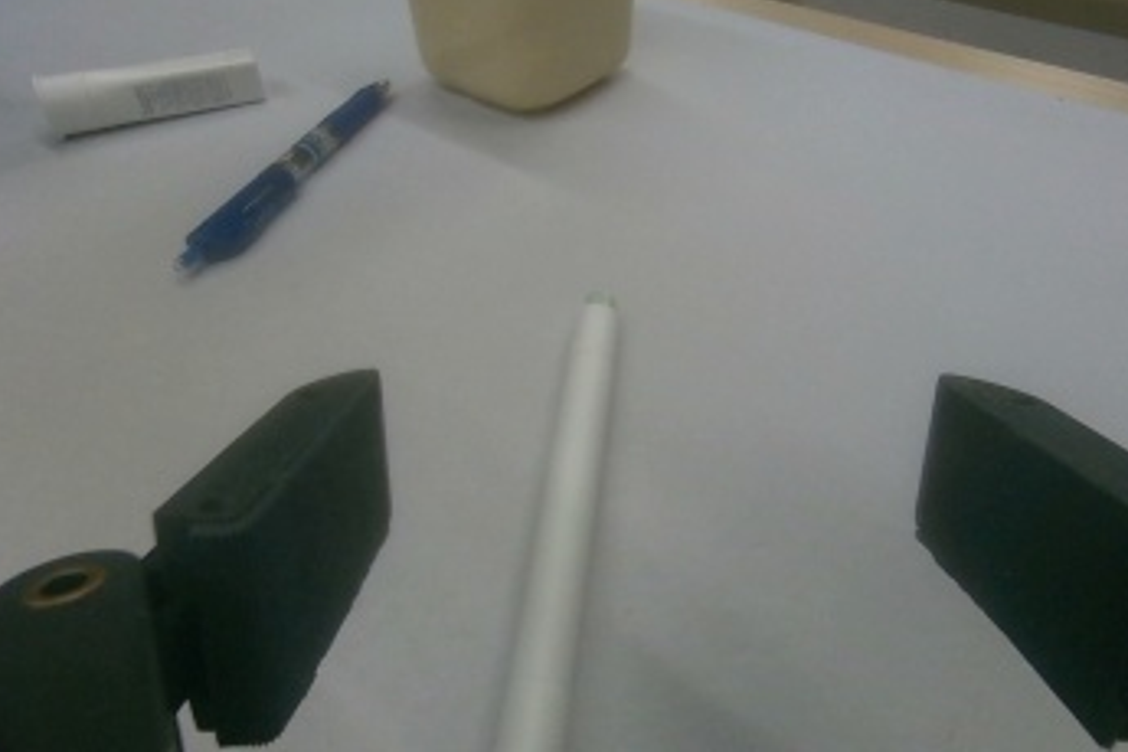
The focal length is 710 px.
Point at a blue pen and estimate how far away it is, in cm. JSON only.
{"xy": [233, 223], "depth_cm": 24.9}
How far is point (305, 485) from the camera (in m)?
0.074
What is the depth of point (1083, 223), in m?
0.262
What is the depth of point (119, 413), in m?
0.199
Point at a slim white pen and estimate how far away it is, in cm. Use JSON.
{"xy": [547, 632], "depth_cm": 14.7}
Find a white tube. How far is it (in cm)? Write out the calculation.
Pixel: (152, 89)
Endpoints: (145, 65), (153, 120)
Size in pixels = √((153 - 145)² + (120 - 65)²) = 56 px
Real size ≈ 2.3 cm
Distance = focal length × real size / size in pixels = 710 × 2.3 / 56 = 29.2 cm
